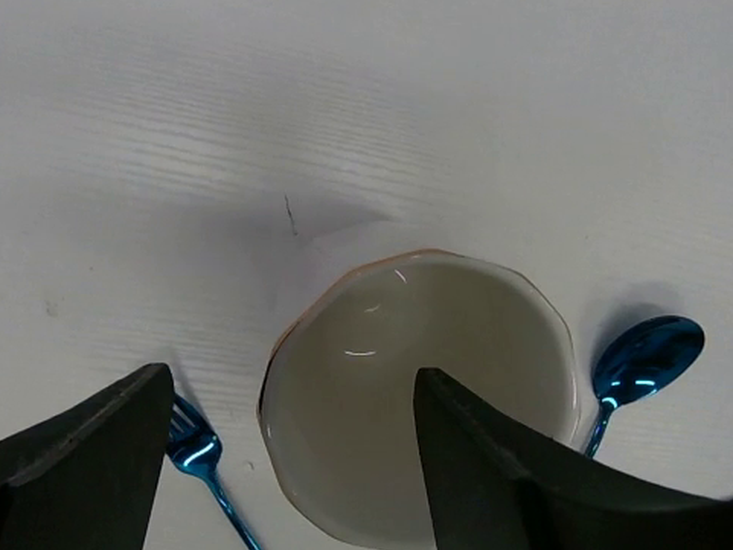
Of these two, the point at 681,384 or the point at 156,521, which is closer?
the point at 156,521

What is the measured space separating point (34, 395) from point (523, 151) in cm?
23.3

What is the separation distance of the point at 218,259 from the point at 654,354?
0.189m

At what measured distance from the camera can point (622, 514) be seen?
0.050 metres

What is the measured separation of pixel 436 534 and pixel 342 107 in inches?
6.76

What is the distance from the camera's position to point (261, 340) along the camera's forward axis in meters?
0.255

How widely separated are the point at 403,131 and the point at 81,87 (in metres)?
0.127

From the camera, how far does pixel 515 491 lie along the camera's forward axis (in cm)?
7.5

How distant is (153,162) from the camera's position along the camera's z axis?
233 mm

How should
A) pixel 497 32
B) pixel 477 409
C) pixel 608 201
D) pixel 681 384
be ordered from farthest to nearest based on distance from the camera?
pixel 681 384 → pixel 608 201 → pixel 497 32 → pixel 477 409

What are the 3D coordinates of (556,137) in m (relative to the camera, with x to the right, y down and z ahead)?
(0.079, -0.057, 0.259)

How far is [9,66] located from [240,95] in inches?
3.44

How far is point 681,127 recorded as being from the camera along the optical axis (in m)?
0.267

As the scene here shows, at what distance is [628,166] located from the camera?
0.874 feet

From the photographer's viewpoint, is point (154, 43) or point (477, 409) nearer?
point (477, 409)

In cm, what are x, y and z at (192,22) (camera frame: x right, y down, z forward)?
(-6.6, -9.6, 22.6)

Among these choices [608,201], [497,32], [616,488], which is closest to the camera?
[616,488]

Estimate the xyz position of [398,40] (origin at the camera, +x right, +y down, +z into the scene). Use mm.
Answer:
(12, -92, 240)

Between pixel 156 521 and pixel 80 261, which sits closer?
pixel 80 261

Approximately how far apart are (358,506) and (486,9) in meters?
0.194

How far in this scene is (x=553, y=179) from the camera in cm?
26.2

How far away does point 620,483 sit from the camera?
7.6cm

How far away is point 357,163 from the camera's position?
0.247 m
